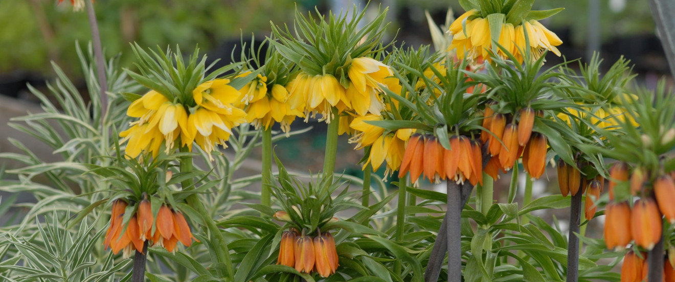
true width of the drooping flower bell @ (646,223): 1.1 inches
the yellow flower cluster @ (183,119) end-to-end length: 5.5 inches
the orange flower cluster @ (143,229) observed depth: 40.1 inches
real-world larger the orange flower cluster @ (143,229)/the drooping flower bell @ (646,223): the orange flower cluster
